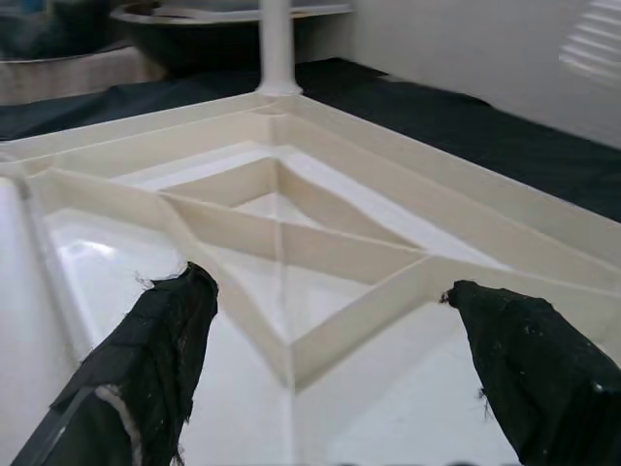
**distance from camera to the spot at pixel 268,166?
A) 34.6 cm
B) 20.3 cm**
A

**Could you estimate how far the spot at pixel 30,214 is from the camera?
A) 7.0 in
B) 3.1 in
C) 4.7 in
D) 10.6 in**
D

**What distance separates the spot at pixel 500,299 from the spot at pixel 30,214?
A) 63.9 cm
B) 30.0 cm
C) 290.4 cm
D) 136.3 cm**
B

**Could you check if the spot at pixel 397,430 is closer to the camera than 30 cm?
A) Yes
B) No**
A

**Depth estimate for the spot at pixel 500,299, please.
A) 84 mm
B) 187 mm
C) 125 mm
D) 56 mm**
A

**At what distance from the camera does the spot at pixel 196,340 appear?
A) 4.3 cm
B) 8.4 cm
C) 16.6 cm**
B

